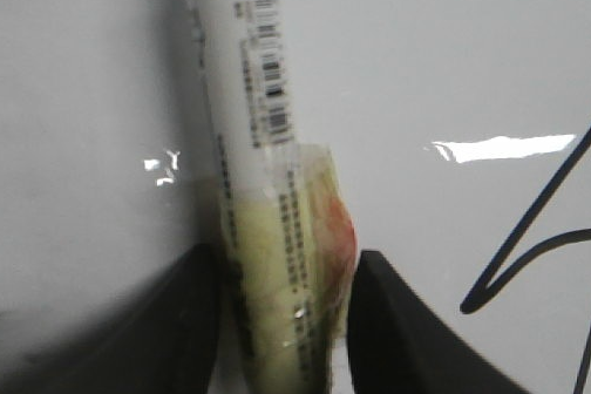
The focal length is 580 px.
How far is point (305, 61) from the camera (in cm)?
12.7
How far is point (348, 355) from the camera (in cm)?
11.8
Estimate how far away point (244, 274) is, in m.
0.101
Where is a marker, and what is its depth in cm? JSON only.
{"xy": [276, 265], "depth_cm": 9.9}
